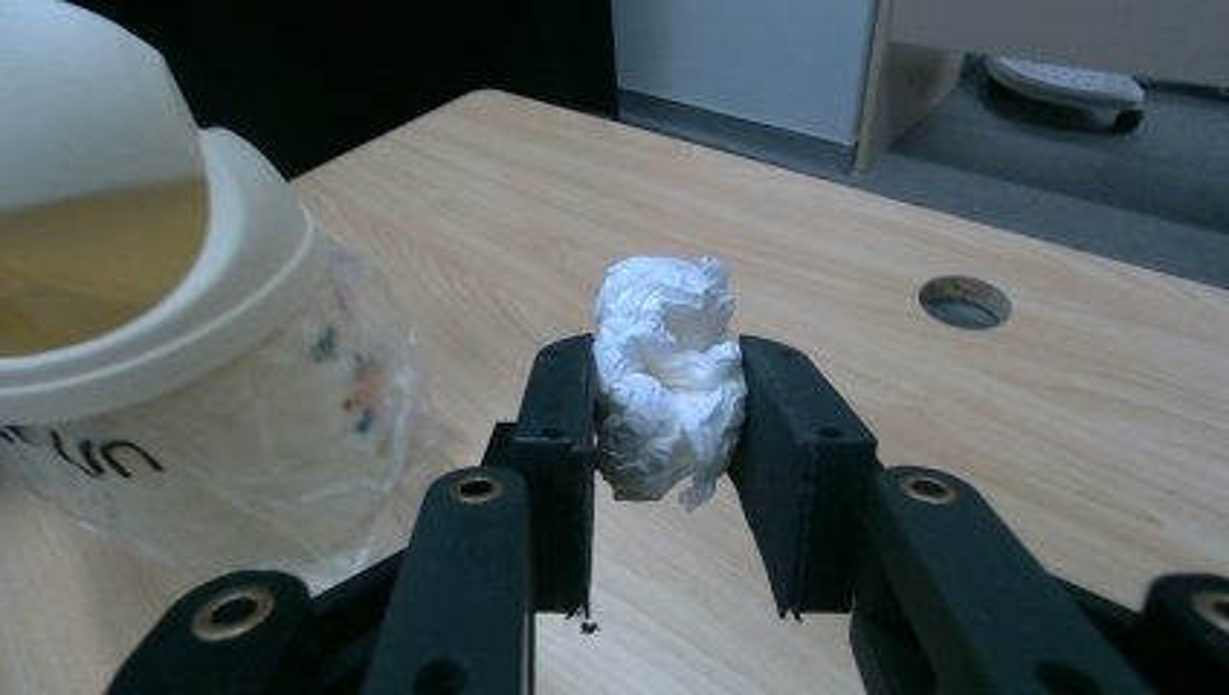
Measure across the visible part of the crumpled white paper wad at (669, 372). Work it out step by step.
Physical size: about 3.8 cm
Opposite edges: (664, 257), (675, 486)
Size in pixels = sqrt((675 - 664)^2 + (486 - 257)^2) = 229 px
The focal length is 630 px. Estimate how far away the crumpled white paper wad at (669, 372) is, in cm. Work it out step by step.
Depth = focal length * physical size / size in pixels = 630 * 3.8 / 229 = 10.5 cm
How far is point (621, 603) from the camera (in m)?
0.26
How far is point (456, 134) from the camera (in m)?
0.62
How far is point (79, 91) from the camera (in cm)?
19.1
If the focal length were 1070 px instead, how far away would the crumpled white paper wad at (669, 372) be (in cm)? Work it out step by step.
Depth = focal length * physical size / size in pixels = 1070 * 3.8 / 229 = 17.8 cm
